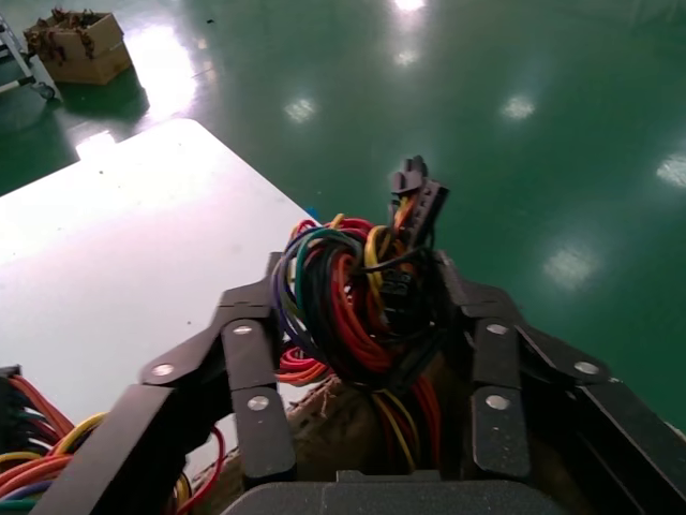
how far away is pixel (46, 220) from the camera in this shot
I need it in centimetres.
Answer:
66.2
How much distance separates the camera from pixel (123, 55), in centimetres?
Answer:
254.6
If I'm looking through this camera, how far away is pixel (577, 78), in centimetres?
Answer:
204.7
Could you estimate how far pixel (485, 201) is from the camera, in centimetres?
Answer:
158.2
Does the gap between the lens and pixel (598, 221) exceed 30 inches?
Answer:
yes
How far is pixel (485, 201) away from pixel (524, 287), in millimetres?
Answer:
371
